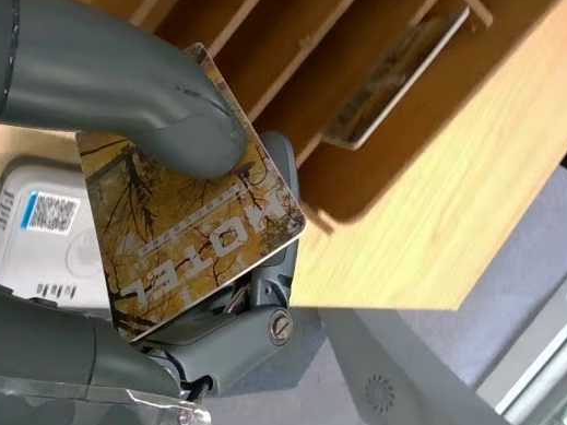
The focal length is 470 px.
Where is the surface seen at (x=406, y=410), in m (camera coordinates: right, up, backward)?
(0.310, -0.502, -1.224)

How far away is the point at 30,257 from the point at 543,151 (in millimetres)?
520

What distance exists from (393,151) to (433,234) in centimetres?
33.4

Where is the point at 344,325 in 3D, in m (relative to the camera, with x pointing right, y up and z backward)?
(0.178, -0.335, -1.423)

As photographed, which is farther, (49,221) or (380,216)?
(380,216)

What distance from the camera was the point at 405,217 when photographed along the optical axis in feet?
1.521

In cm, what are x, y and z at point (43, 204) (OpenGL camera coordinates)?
(-12.6, 0.4, -23.6)

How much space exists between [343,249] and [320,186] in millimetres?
238

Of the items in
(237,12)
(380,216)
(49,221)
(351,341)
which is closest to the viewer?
(237,12)

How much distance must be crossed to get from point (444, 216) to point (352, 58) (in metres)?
0.341

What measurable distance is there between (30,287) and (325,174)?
0.579 feet

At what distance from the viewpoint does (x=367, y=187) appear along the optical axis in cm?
19.2

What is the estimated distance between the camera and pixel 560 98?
501 mm

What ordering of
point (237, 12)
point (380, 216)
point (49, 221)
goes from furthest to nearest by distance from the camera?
point (380, 216)
point (49, 221)
point (237, 12)

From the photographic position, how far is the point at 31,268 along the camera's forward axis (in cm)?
24.7

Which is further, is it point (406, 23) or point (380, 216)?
point (380, 216)

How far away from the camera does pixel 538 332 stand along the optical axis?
3.521 metres

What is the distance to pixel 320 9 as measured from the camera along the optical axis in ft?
0.574

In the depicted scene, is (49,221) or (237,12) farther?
(49,221)

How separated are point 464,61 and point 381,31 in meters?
0.035

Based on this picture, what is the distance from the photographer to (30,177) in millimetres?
228

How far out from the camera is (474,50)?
0.191 m

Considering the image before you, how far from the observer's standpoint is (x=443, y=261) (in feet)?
1.794
